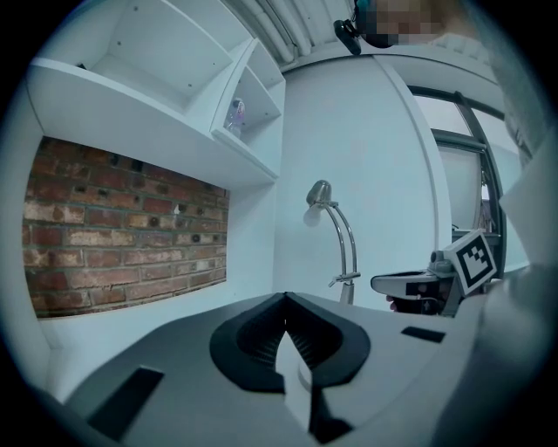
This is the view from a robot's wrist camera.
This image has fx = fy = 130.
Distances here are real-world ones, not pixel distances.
Q1. dist the spot at (254, 134) to the spot at (315, 255)?
A1. 598 millimetres

Q2. What's the camera depth reading for the spot at (315, 255)?
A2. 550 millimetres

Q3. I'd like to know the distance between the spot at (222, 193) and the spot at (305, 261).
A3. 507 millimetres

Q4. What's the camera's distance to the spot at (351, 301)?
A4. 199 millimetres

Q5. Depth estimate for the spot at (158, 197), please.
A5. 348 millimetres

Q6. How far is the spot at (222, 193) from me, looking through this camera?
A6. 605 millimetres

Q7. Can you tell how far the spot at (254, 134) is from the camera?
A7. 515 millimetres

Q8. Could you estimate how far the spot at (332, 180) is from the camera?
A8. 555 millimetres

